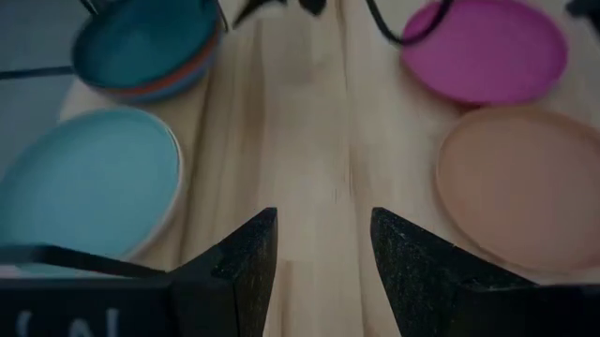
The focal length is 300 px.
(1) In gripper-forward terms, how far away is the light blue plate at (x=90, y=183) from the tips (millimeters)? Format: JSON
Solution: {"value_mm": 193}
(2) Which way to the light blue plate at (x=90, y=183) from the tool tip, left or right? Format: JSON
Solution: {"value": "left"}
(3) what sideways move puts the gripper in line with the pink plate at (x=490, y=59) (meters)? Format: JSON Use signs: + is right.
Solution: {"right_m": 0.243}
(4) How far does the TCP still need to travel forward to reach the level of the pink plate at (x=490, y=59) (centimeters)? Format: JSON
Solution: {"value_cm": 33.7}
